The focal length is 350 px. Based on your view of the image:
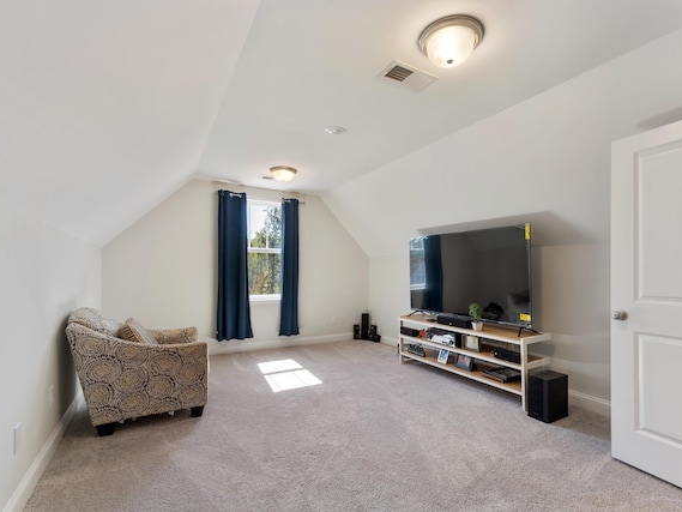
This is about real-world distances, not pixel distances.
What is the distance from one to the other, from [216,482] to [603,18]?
10.3ft

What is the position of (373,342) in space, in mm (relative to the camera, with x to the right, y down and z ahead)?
(537, 1404, 5606)

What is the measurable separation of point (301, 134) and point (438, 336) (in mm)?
2599

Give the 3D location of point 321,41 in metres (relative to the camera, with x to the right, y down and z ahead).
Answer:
(-0.10, -1.13, 1.83)

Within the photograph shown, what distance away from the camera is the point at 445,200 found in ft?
12.4

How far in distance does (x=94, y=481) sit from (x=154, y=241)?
3.21m

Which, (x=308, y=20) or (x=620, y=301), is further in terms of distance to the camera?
(x=620, y=301)

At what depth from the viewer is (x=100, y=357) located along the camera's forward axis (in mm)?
2496

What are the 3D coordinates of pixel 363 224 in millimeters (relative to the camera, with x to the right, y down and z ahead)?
(367, -487, 5397)

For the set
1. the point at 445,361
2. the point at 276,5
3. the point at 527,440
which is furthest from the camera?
the point at 445,361

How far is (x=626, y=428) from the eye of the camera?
2.06 meters

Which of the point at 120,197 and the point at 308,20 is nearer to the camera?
the point at 308,20

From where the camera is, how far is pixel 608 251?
111 inches

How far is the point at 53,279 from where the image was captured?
2419mm

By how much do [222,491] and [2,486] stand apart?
3.12 ft

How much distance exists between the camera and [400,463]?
2140 millimetres

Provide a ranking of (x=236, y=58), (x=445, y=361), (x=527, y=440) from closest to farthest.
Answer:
1. (x=236, y=58)
2. (x=527, y=440)
3. (x=445, y=361)

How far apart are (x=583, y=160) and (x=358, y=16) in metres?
1.95

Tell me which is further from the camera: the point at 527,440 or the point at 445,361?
the point at 445,361

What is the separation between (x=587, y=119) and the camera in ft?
7.46

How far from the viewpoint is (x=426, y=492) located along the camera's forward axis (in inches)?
73.1

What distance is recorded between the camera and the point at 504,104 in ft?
8.07

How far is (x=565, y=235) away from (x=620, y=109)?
1235 mm
